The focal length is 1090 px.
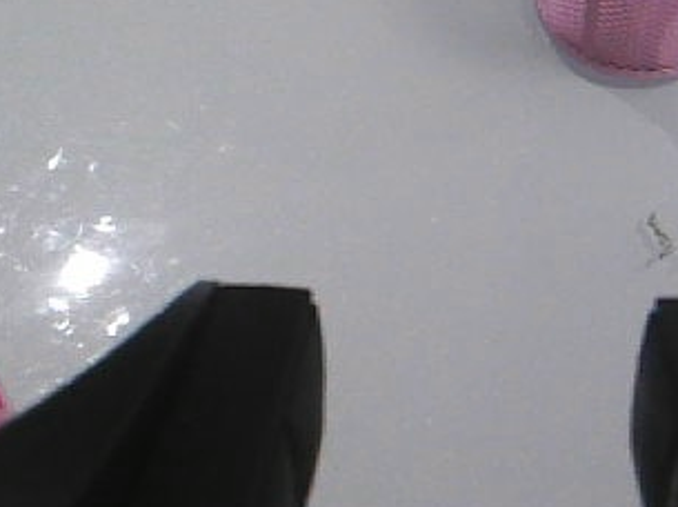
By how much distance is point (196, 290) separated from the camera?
0.12 m

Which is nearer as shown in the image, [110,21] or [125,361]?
[125,361]

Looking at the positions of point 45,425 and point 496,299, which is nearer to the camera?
point 45,425

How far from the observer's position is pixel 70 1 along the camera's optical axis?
442 mm

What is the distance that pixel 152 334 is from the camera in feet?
0.35

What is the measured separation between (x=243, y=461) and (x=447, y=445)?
0.866 ft

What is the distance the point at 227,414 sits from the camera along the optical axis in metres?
0.10

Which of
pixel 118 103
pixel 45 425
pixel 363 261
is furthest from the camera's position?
pixel 118 103

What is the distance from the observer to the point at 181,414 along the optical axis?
97 millimetres

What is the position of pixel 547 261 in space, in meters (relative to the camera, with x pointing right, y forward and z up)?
(0.071, 0.370, -0.003)

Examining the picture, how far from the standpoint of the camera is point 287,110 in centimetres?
40.8

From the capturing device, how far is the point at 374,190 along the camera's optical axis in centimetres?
39.0

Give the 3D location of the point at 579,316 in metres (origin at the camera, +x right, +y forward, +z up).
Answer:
(0.079, 0.360, -0.021)

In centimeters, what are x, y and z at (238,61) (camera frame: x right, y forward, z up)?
(-3.8, 42.0, 7.3)

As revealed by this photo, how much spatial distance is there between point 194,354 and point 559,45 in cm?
32.7

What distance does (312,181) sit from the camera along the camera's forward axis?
39.4 cm

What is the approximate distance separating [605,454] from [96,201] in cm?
19.5

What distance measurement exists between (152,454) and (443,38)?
0.34 meters

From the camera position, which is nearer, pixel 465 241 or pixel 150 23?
pixel 465 241

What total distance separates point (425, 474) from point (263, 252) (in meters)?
0.09

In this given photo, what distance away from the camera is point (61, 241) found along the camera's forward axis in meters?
0.40

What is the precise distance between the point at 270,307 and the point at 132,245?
0.935 ft

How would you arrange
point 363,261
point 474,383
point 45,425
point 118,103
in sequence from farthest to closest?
point 118,103 → point 363,261 → point 474,383 → point 45,425
